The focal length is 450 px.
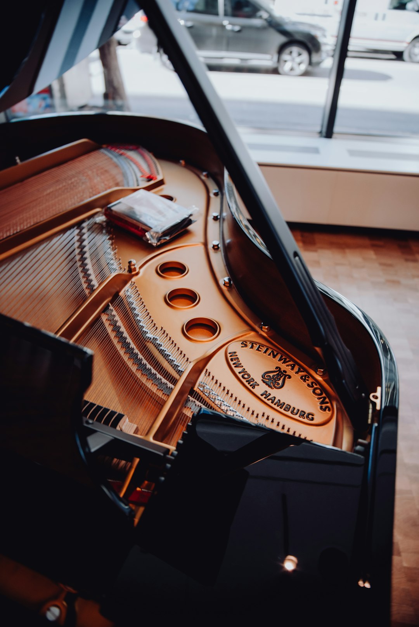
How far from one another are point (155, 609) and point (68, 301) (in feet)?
4.74

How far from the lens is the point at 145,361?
1.90 metres

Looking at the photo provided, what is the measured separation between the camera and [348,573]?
1.11m

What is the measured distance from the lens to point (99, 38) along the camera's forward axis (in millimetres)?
2703

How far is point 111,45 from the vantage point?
16.3 feet

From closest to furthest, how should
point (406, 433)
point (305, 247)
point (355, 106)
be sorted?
1. point (406, 433)
2. point (305, 247)
3. point (355, 106)

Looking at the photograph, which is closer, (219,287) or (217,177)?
(219,287)

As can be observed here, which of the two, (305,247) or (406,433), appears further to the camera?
(305,247)

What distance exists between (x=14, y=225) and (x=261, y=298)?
1533 millimetres

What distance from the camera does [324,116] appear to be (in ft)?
15.9

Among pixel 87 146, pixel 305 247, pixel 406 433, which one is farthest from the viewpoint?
pixel 305 247

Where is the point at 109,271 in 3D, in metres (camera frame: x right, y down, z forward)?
(-0.52, -0.22, 2.35)

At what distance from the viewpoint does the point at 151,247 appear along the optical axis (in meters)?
2.57

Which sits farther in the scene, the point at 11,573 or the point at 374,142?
the point at 374,142

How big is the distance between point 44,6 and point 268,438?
77.2 inches

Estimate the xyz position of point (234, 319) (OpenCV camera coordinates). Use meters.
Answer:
(0.12, 0.03, 2.11)

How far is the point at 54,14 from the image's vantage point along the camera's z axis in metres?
2.10

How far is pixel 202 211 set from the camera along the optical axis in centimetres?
289

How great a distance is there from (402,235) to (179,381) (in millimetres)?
3693

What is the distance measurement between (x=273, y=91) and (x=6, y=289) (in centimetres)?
461

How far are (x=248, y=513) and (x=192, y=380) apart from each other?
63cm

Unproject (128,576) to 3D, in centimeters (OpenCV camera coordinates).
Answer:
(-20, 64, 111)

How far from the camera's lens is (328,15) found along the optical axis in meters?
4.39
